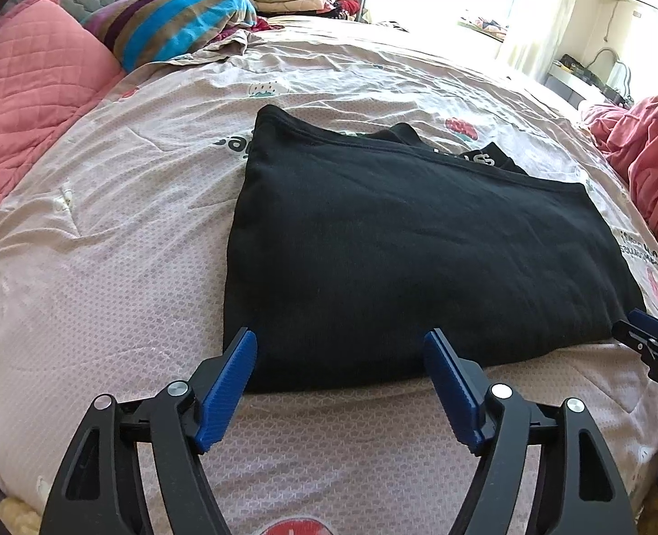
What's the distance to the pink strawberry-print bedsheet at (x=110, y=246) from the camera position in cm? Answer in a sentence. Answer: It's 16.5 centimetres away.
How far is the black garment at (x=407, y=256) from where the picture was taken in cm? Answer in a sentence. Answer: The depth is 15.3 centimetres.
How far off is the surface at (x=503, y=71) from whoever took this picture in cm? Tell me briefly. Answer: 98.8 centimetres or so.
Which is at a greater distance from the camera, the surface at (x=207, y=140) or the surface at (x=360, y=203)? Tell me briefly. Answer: The surface at (x=207, y=140), I'd say.
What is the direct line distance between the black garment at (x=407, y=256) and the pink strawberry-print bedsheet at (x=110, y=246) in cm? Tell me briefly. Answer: About 21.0 centimetres apart.
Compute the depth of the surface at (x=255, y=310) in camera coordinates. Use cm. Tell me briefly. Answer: 13.0 centimetres.
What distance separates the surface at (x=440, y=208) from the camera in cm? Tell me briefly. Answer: Depth: 19.1 centimetres.
